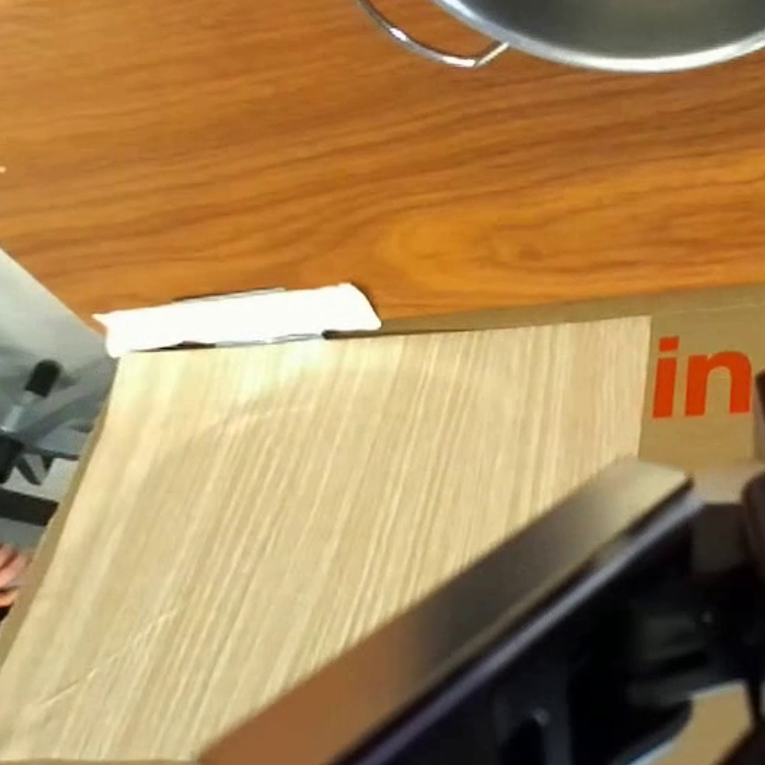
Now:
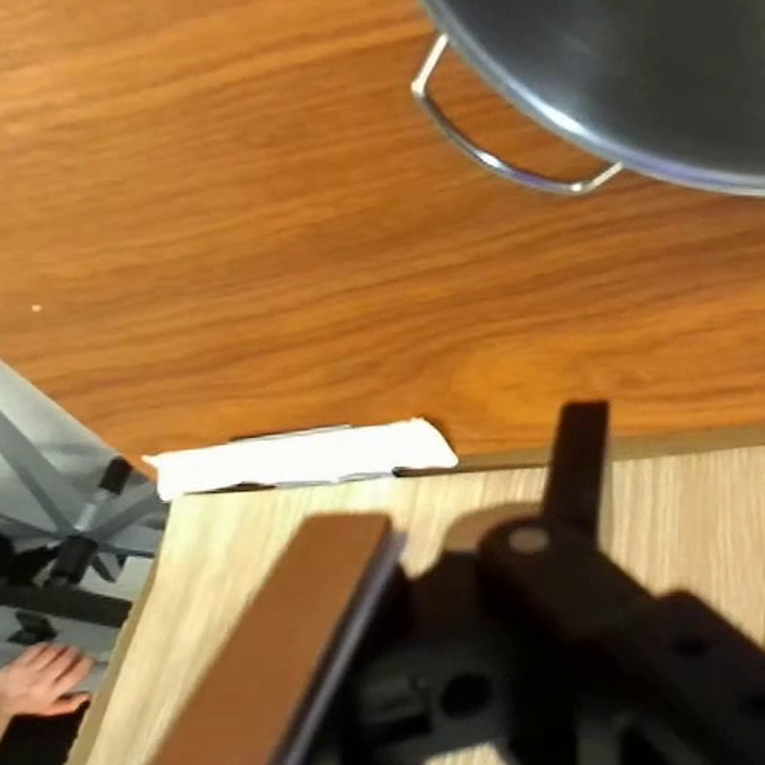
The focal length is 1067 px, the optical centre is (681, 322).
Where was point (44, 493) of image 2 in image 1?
out of view
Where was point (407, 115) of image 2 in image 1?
[339, 6]
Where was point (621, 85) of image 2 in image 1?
out of view
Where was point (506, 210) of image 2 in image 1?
[423, 94]
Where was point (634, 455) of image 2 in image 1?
[536, 322]
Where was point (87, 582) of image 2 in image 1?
[14, 483]
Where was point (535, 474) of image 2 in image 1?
[452, 338]
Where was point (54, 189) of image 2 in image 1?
[23, 59]
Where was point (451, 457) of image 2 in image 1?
[375, 320]
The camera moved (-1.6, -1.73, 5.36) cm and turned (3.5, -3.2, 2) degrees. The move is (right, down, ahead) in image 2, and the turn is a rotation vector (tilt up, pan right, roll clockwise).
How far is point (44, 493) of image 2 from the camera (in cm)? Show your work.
Match in image 1: out of view, so can't triangulate
Estimated depth ≈ 184.6 cm
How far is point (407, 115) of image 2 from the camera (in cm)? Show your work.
Match in image 1: (339, 6)
Lens distortion: small
Without the rotation = (339, 6) rotated by (-3.5, 3.2, -2) degrees = (399, 91)
Disparity in y = 91 − 115 = -24 px
Pixels from centre = 91 − 322 = -231 px
Depth = (focal length × move down − pixels from centre × move ahead) ÷ disparity = (1067 × (-1.73) − (-231) × 5.36) ÷ (-24) = (-1845.91 − (-1238.16)) ÷ (-24) = -607.75 ÷ (-24) = 25.3 cm
